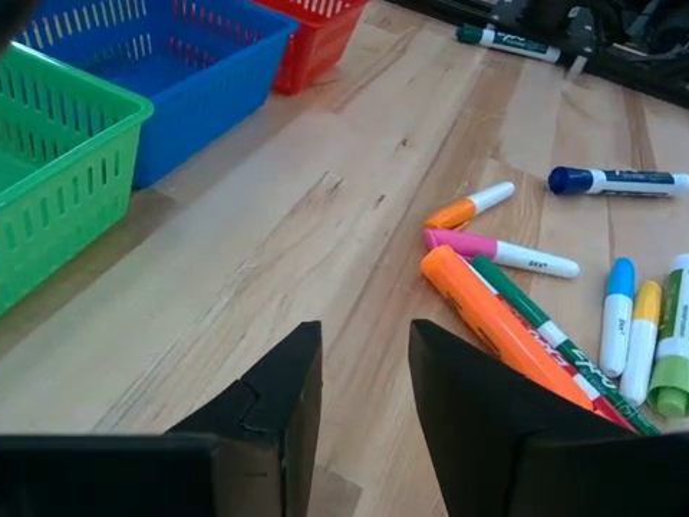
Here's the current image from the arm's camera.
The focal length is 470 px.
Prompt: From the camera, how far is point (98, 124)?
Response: About 186mm from the camera.

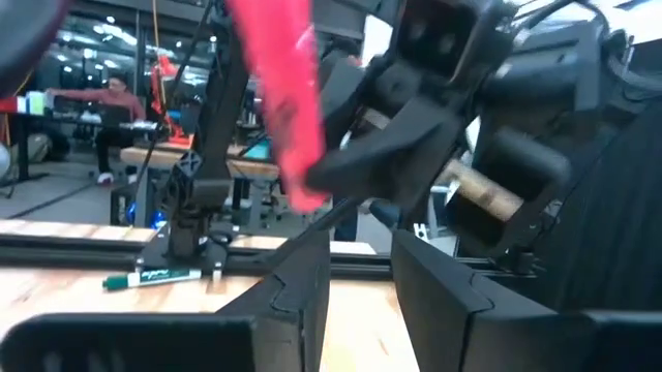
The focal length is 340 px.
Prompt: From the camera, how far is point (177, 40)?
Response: About 3759mm from the camera.

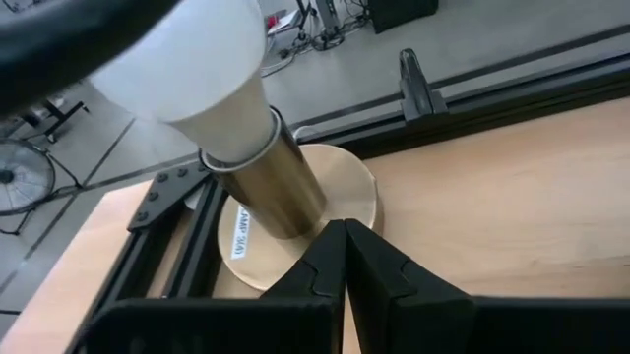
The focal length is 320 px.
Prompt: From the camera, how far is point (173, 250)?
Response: About 221mm from the camera.

